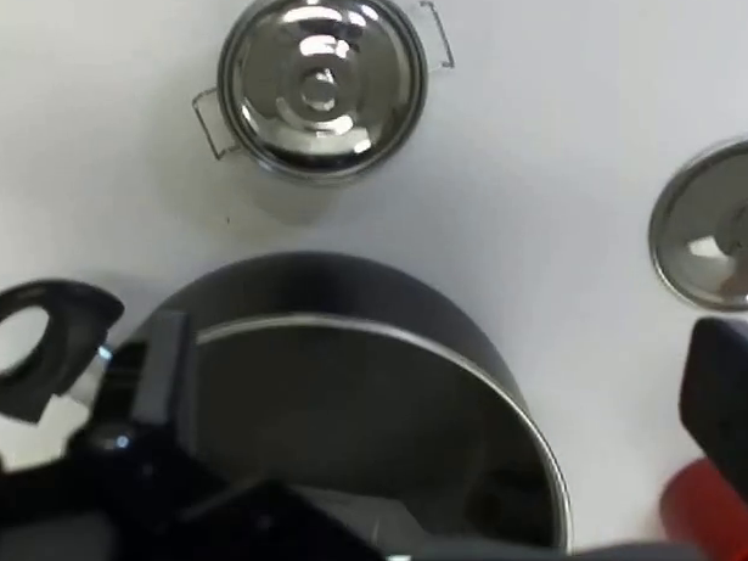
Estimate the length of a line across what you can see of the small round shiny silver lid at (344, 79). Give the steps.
Actual size ≈ 9.7 cm
Opposite edges: (216, 72), (424, 84)
Size in pixels = √((424 - 216)² + (84 - 72)²) = 208 px
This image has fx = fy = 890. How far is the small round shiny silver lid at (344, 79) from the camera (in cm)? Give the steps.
Depth = focal length · actual size / size in pixels = 890 · 9.7 / 208 = 41.5 cm
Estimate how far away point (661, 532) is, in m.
0.550
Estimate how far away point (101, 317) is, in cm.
39.5
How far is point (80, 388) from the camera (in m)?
0.416
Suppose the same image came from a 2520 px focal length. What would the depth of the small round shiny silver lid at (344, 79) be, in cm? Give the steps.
Depth = focal length · actual size / size in pixels = 2520 · 9.7 / 208 = 117.5 cm
